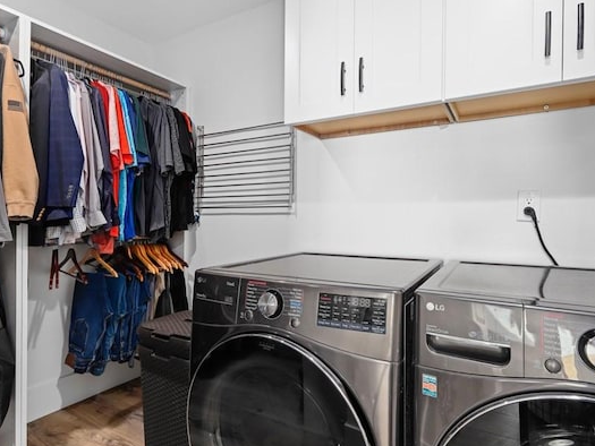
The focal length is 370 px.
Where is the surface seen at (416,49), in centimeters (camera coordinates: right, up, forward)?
(41, 60, 126)

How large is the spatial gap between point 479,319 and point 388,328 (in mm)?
208

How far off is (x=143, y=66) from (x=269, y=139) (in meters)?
0.96

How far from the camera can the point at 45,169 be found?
1.66 meters

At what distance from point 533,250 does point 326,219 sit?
2.99ft

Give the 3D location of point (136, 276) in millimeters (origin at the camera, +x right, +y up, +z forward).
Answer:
(-891, -302, 2113)

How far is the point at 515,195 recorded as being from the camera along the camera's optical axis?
1390 mm

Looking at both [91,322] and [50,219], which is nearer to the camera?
[50,219]

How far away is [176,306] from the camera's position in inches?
90.3

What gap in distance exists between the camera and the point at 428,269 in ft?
4.13

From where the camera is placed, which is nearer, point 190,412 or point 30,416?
point 190,412

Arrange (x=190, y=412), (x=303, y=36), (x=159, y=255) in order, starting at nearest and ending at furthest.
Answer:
(x=190, y=412)
(x=303, y=36)
(x=159, y=255)

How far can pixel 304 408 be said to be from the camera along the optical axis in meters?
0.97

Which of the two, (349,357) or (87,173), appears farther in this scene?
(87,173)

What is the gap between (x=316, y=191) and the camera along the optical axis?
1881mm

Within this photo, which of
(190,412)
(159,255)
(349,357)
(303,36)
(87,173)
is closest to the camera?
(349,357)

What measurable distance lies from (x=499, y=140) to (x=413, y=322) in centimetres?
92

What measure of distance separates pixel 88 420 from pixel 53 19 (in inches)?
85.3

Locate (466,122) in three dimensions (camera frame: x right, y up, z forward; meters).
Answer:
(0.70, 0.42, 1.49)

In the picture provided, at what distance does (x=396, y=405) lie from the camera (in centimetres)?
86

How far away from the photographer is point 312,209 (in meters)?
1.89

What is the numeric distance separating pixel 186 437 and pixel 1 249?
1.19 metres

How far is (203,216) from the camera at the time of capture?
2.33 m
